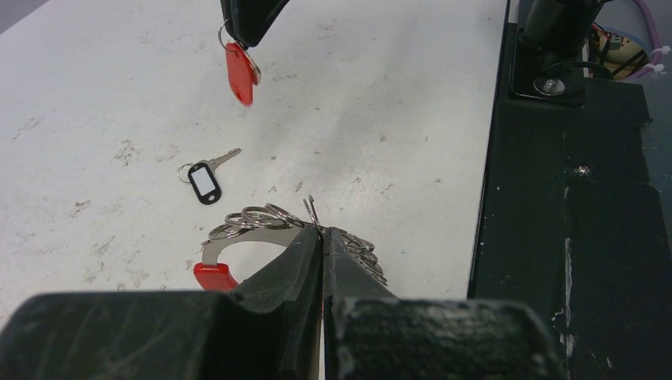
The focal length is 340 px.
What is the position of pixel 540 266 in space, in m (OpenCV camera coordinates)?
(0.157, 0.055, 0.258)

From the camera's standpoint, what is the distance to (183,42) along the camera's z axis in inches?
18.16

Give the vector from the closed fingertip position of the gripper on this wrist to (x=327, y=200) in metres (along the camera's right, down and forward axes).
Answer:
(-0.001, -0.011, 0.155)

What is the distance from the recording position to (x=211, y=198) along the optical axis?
1.030ft

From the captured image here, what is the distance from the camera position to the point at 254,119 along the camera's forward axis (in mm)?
367

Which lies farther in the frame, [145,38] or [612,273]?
[145,38]

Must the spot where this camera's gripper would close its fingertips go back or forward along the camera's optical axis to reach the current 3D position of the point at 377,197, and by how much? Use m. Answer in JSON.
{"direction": "forward", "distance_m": 0.153}

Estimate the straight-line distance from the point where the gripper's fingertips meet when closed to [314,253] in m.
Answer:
0.04

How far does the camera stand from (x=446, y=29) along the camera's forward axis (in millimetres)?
431

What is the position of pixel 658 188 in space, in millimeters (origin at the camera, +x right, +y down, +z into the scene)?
(273, -5, 285)

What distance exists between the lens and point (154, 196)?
0.32 meters

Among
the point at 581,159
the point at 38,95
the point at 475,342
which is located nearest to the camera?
the point at 475,342

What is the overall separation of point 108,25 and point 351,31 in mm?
363

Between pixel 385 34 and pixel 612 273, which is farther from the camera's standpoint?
pixel 385 34

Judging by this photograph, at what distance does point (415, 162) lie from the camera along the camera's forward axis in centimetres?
32.0

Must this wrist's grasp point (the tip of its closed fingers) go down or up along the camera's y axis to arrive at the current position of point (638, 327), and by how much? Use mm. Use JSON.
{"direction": "down", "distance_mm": 73}

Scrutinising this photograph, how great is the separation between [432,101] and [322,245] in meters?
0.28

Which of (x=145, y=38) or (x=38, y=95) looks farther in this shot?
(x=145, y=38)

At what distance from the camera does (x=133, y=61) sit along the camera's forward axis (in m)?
0.45

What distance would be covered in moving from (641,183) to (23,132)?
0.63 meters

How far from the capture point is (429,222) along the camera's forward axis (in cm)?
28.6

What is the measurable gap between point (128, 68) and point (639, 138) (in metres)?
0.57

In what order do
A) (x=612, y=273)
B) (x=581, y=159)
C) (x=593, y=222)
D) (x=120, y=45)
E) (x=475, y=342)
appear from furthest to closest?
(x=120, y=45)
(x=581, y=159)
(x=593, y=222)
(x=612, y=273)
(x=475, y=342)

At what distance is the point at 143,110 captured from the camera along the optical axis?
0.39 m

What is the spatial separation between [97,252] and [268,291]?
28.9 cm

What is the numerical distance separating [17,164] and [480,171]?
0.47m

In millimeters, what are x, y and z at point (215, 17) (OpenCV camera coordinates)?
(-171, -254, 489)
